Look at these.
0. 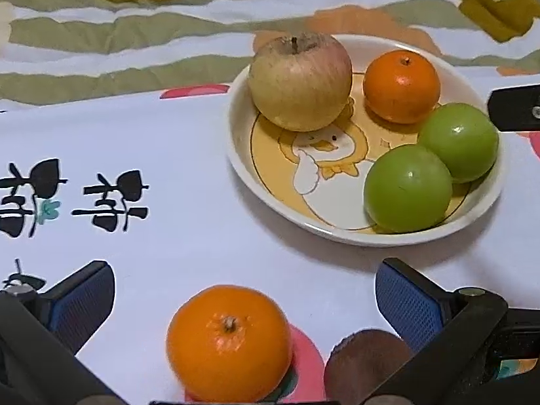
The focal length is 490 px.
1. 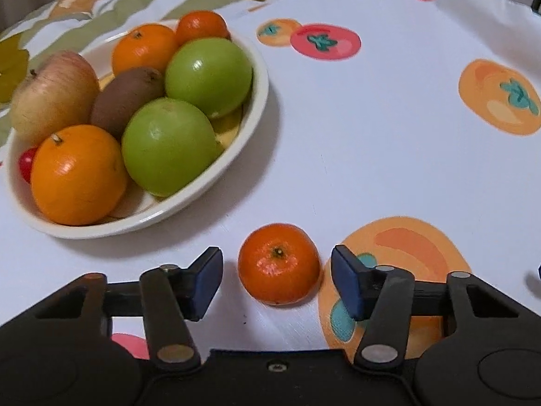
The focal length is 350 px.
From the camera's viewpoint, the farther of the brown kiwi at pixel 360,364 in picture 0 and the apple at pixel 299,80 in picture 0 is the apple.
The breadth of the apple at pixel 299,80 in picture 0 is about 0.071 metres.
